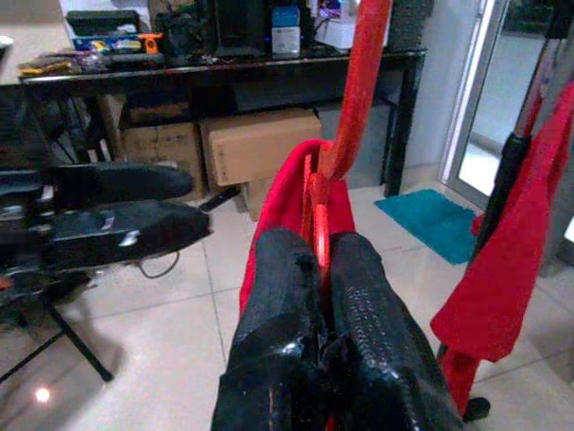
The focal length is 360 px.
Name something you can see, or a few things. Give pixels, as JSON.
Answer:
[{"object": "red hanger", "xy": [360, 89]}]

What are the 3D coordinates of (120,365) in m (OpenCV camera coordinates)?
(-0.443, 0.414, 0.971)

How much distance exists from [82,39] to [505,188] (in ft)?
4.41

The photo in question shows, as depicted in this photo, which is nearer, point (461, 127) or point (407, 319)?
point (407, 319)

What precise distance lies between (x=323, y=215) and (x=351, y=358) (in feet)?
0.12

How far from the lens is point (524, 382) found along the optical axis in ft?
2.97

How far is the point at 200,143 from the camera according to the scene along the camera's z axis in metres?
1.51

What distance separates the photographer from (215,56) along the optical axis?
46.07 inches

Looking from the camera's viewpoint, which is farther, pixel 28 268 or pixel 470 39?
pixel 470 39

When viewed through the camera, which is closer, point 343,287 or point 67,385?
point 343,287

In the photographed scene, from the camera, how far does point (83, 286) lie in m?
1.21

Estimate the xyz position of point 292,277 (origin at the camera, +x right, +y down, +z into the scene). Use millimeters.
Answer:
(1, 13, 69)

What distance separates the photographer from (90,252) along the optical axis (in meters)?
0.15

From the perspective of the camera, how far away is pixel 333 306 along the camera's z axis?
71 millimetres

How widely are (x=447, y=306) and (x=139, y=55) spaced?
3.758 ft

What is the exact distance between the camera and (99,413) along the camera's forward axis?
878 millimetres

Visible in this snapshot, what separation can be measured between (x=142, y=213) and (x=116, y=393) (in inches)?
37.62

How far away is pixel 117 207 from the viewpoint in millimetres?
159
